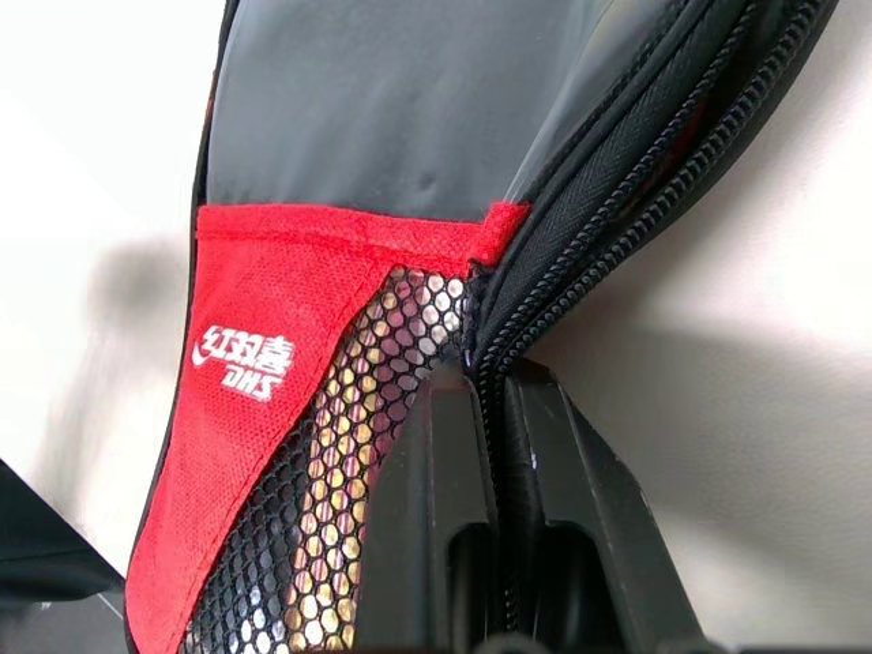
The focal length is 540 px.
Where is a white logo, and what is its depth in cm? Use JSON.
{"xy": [259, 360], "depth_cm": 13.0}
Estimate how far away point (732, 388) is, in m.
0.090
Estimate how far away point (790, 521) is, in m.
0.084
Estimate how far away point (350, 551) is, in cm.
9.5
